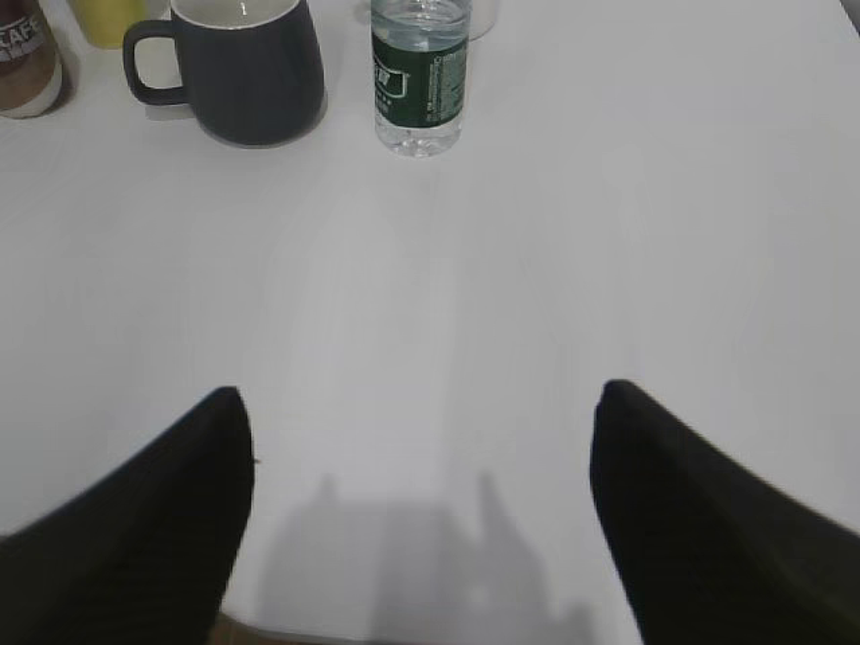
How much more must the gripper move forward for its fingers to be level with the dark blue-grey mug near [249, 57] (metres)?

~0.295 metres

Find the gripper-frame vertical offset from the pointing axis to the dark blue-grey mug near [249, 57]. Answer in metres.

up: 0.043 metres

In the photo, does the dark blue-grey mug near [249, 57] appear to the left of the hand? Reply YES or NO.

YES

